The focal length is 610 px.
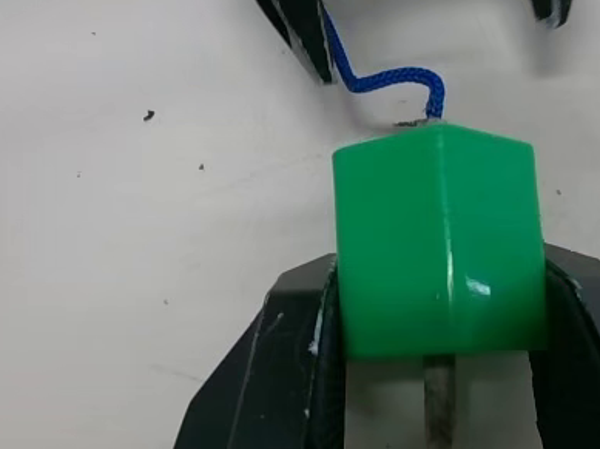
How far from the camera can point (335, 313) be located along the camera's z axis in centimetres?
8.1

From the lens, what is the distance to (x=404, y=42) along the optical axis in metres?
0.112

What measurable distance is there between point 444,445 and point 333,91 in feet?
0.209

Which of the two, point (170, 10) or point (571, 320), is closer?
point (571, 320)

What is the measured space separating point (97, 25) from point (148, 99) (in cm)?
2.1

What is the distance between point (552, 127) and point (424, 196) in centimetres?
4.0

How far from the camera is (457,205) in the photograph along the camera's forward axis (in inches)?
2.97

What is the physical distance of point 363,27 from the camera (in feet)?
0.376

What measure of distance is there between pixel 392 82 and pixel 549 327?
53 mm

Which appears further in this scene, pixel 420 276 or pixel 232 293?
pixel 232 293

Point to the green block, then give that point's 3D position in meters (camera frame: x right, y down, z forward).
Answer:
(437, 244), at (0.017, 0.003, 0.074)

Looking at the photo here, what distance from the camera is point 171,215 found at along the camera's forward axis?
107 millimetres

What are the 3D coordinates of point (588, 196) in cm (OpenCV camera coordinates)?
(4.9, -0.5, 9.7)

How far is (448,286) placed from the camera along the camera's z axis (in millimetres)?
72

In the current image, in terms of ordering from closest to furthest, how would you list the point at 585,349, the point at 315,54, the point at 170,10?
1. the point at 585,349
2. the point at 315,54
3. the point at 170,10

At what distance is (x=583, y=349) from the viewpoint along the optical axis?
6.6 cm

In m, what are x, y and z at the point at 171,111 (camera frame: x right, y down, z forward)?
(-0.023, -0.021, 0.114)

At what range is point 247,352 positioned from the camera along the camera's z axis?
2.86 inches
